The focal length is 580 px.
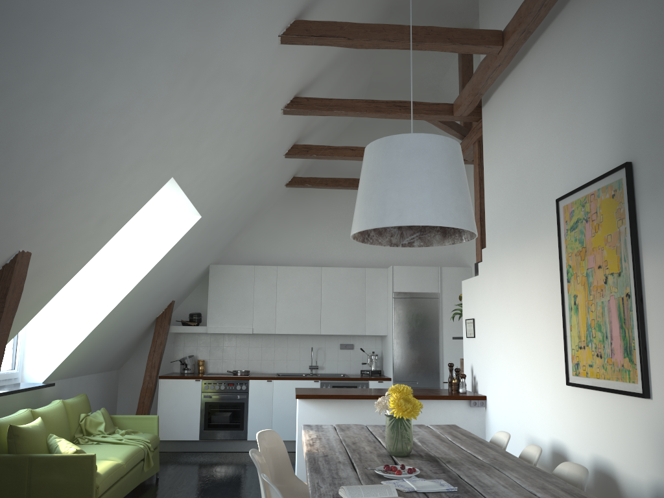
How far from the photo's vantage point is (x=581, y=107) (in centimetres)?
350

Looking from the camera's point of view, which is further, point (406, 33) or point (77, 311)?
point (77, 311)

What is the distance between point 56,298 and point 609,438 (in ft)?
15.9

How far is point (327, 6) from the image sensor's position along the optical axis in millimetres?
4401

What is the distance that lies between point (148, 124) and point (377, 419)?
3.12 m

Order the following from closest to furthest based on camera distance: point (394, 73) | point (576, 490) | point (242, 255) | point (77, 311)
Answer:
1. point (576, 490)
2. point (77, 311)
3. point (394, 73)
4. point (242, 255)

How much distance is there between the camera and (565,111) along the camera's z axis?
12.2 feet

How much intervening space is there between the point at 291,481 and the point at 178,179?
238cm

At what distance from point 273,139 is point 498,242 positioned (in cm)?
246

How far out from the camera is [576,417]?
11.4 feet

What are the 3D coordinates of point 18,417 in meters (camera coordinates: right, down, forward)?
(-2.31, 1.24, 4.24)

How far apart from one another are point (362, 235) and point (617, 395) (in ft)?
5.33

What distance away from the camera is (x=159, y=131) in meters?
3.62

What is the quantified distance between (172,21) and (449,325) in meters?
5.61

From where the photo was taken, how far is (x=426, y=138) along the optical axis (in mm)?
2998

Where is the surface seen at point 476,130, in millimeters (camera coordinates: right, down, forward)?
(1397, -1146, 5569)

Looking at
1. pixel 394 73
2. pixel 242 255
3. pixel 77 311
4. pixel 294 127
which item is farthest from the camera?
pixel 242 255

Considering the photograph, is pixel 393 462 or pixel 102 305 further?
pixel 102 305

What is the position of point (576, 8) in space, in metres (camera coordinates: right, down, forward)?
(1.53, -1.50, 3.59)

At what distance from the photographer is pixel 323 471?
267 centimetres

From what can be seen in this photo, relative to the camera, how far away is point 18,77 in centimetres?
226

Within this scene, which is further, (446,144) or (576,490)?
(446,144)

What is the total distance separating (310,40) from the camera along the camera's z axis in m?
4.10
